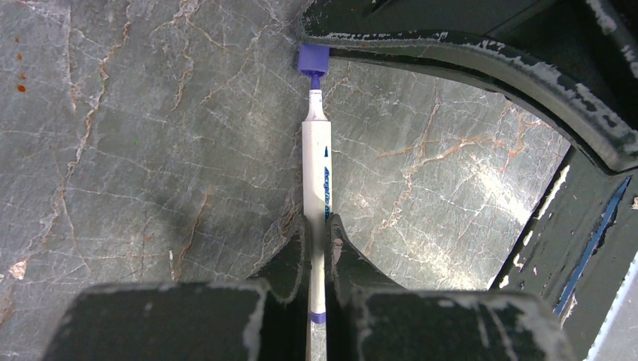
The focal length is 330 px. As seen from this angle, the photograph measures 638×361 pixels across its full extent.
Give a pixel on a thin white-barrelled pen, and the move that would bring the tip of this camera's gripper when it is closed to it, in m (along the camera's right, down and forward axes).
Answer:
[316, 161], offset (-0.001, -0.027, -0.010)

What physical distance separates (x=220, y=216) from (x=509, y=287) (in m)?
0.190

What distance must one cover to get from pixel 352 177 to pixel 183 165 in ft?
0.255

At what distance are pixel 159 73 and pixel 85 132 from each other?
3.5 centimetres

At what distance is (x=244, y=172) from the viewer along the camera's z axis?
0.468 ft

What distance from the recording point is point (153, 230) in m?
0.131

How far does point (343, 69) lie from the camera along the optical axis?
157mm

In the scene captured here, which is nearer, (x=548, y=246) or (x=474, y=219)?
(x=474, y=219)

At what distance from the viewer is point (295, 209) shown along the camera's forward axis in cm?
15.3

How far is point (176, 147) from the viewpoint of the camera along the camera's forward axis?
13.1 cm

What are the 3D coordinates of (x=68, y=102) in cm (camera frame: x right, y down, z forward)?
(-9.3, -2.9, 11.7)

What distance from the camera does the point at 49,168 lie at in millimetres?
116

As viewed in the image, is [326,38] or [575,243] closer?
[326,38]

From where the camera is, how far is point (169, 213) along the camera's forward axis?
13.2 centimetres

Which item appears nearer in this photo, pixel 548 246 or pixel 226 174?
pixel 226 174

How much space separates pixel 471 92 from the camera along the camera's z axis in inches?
7.40

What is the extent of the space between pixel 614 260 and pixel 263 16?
0.303 m

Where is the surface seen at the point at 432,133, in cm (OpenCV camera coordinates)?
(6.0, -2.7, 17.9)
